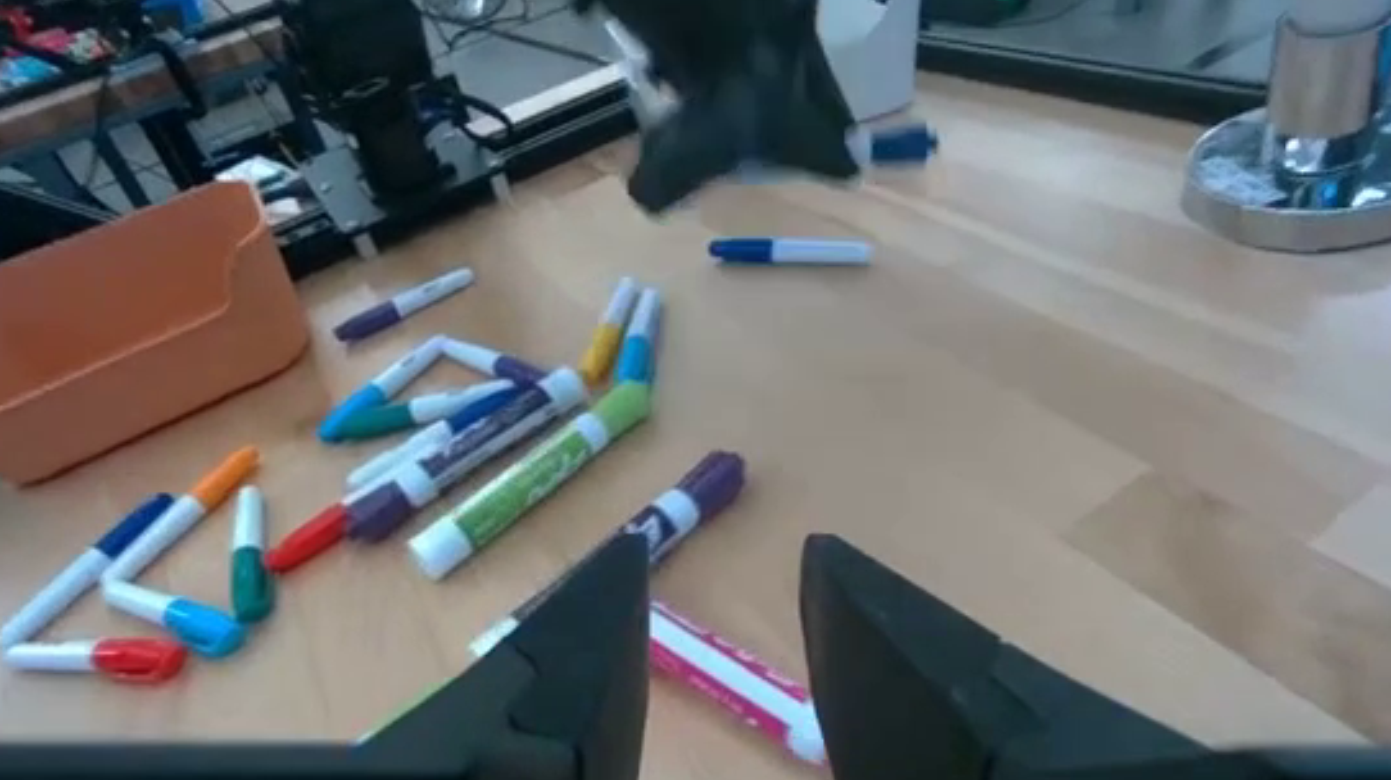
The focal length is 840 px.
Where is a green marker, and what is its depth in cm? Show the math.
Position in the image: (553, 463)
Endpoints: (418, 564), (648, 392)
Size in the image = √((648 - 418)² + (564 - 392)²) = 287 px
Real size ≈ 12.1 cm
Depth = focal length · real size / size in the image = 840 · 12.1 / 287 = 35.4 cm
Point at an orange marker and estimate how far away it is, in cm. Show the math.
Position in the image: (229, 475)
Endpoints: (109, 579), (256, 451)
Size in the image = √((256 - 109)² + (579 - 451)²) = 195 px
Real size ≈ 8.4 cm
Depth = focal length · real size / size in the image = 840 · 8.4 / 195 = 36.2 cm
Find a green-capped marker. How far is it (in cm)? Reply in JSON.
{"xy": [252, 578], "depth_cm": 33.2}
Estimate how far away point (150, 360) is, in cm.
44.1
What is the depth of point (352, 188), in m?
0.632
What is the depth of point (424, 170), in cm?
60.2
